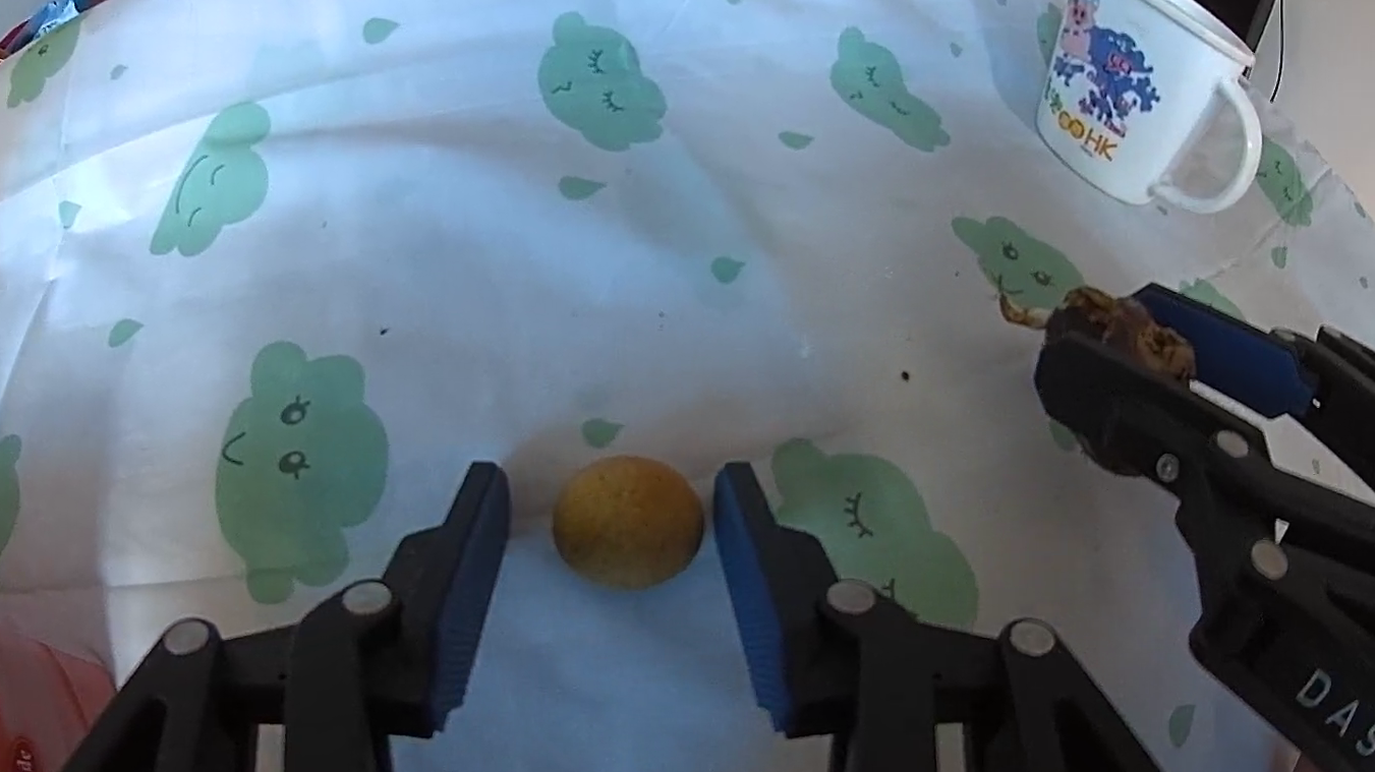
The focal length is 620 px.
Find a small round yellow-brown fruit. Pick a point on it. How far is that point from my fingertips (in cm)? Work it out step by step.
Where the fingertips would meet: at (609, 485), depth ~ 13.1 cm
Small round yellow-brown fruit: at (625, 520), depth ~ 10.2 cm
Ahead = object depth - fingertip depth = 10.2 - 13.1 = -2.9 cm
Right of the fingertips ~ 0.3 cm
Down from the fingertips ~ -0.2 cm
Straight-line distance = sqrt(ahead**2 + right**2 + down**2) = sqrt((-2.9)**2 + 0.3**2 + (-0.2)**2) = 2.9 cm
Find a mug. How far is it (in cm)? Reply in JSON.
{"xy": [1094, 116], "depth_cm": 19.3}
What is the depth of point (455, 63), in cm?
21.2
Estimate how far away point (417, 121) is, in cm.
19.9
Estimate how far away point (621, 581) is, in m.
0.104
